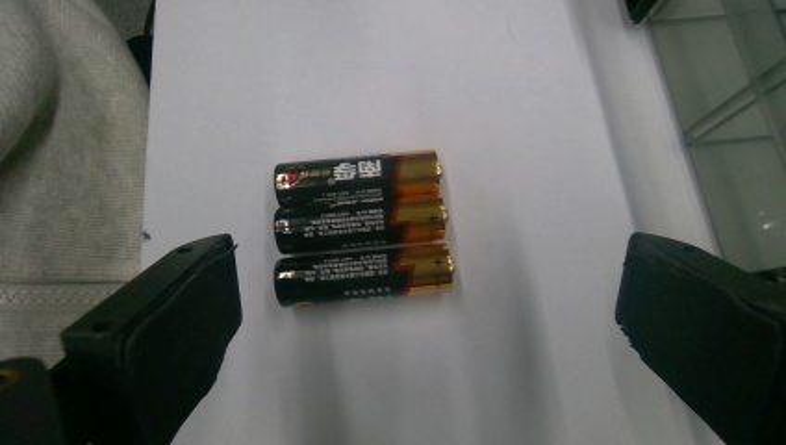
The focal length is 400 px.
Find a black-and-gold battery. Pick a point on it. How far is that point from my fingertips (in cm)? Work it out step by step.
Where the fingertips would meet: pixel (424, 246), depth ≈ 11.2 cm
Black-and-gold battery: pixel (386, 223), depth ≈ 11.4 cm
Forward = object depth - fingertip depth = 11.4 - 11.2 = 0.2 cm
Right of the fingertips ≈ -1.0 cm
Down from the fingertips ≈ -0.6 cm
Total distance = √(forward² + right² + down²) = √(0.2² + (-1.0)² + (-0.6)²) = 1.2 cm
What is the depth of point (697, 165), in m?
0.13
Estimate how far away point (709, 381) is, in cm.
6.7
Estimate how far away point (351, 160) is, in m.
0.12
